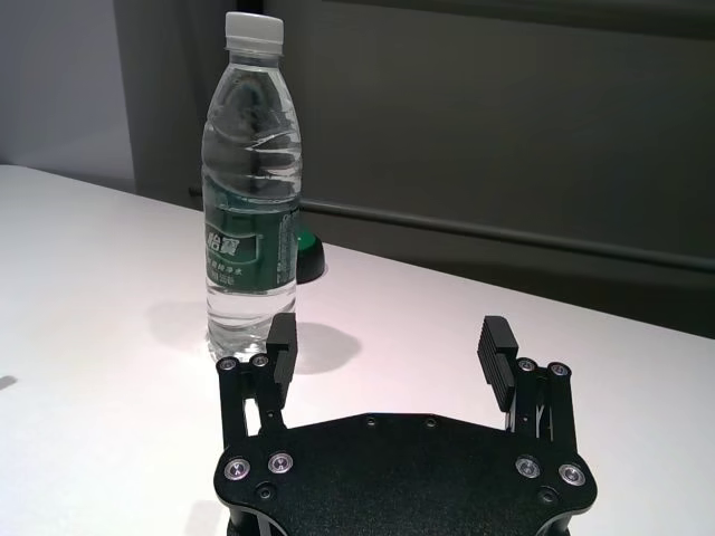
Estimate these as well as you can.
Q: how far is the bottle @ (251, 190) from the point at (629, 93) in real life
Roughly is fine.
A: Looks like 80cm.
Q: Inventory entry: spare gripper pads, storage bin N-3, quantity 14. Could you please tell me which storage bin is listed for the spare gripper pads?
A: Bin N-3
Q: I want to know how far the bottle @ (251, 190) is from the camera. Roughly is fine.
A: About 26cm.
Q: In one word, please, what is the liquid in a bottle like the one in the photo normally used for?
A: Drinking
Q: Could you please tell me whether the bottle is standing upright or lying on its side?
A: Standing upright
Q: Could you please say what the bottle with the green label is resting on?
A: A white tabletop
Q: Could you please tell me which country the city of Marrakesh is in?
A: Marrakesh is in Morocco.
Q: Need depth of the point at (359, 115) from the camera. Roughly is fine.
A: The camera is 89cm from the point at (359, 115).
